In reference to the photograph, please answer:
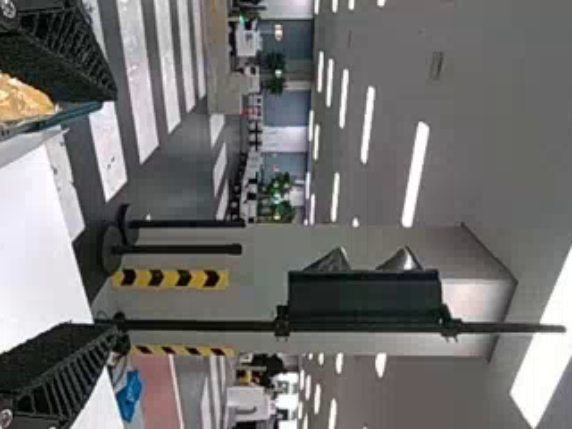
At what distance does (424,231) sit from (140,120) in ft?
8.201

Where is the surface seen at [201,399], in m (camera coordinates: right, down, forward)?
(-1.320, 2.870, 5.916)

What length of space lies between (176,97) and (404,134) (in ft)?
8.992

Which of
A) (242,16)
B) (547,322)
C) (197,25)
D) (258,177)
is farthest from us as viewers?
(258,177)

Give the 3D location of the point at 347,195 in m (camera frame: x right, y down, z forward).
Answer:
(1.250, -0.386, 8.076)

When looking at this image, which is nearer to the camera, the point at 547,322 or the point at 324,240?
the point at 547,322

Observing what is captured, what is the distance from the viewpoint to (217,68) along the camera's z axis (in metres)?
6.488

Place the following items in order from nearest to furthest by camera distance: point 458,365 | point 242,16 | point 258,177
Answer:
1. point 458,365
2. point 242,16
3. point 258,177

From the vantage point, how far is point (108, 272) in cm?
243.9

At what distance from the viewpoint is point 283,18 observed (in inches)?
494.80

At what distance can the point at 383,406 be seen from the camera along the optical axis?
5.368 metres

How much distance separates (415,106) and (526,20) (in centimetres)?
189.6

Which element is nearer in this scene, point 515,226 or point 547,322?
point 547,322

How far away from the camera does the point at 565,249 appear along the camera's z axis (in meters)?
2.216

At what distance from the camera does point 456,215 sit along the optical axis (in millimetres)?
3453

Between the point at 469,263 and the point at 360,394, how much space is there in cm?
466.4

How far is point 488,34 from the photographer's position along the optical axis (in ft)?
9.800

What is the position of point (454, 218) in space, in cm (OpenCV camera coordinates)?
(147.8, 3.9, 350.1)

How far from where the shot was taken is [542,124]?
7.879 feet

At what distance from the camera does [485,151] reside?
302.3cm

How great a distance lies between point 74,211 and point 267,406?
28.624ft

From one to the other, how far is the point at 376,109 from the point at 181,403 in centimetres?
497.3

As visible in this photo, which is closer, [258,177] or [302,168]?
[258,177]
